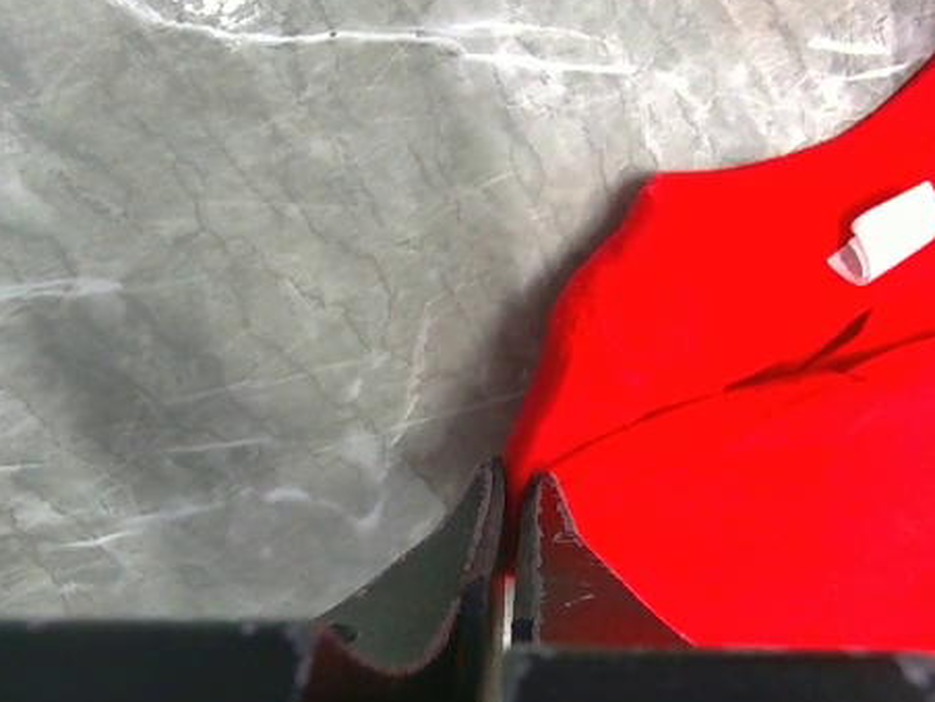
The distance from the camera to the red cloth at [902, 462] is 0.242 m.
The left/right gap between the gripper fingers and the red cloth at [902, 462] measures 0.110 m to the right.
